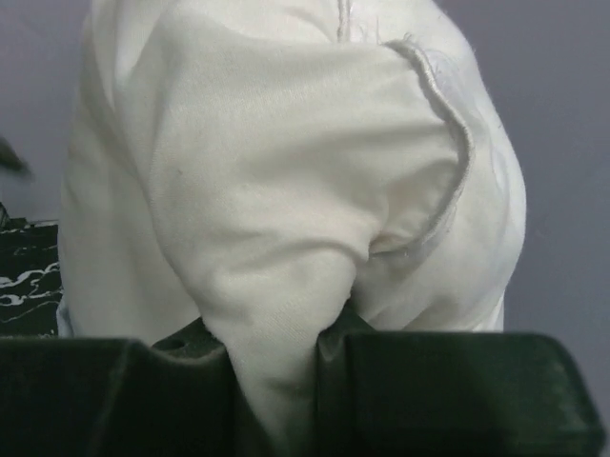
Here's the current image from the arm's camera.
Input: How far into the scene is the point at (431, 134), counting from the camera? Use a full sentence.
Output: The z-distance from the camera to the point at (431, 134) is 9 cm.
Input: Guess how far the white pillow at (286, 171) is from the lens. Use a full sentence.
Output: Looking through the camera, the white pillow at (286, 171) is about 8 cm away.
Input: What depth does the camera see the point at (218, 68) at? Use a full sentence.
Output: The point at (218, 68) appears at a camera distance of 9 cm.
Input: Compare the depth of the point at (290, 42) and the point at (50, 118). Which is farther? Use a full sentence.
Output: In terms of distance to the camera, between the point at (290, 42) and the point at (50, 118) the larger belongs to the point at (50, 118).
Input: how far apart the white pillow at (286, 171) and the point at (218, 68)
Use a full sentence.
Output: The distance from the white pillow at (286, 171) to the point at (218, 68) is 3 cm.
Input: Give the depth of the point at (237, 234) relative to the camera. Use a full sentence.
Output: In this image, the depth of the point at (237, 234) is roughly 8 cm.
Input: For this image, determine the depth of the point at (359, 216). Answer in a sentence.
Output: The distance between the camera and the point at (359, 216) comes out to 9 cm.
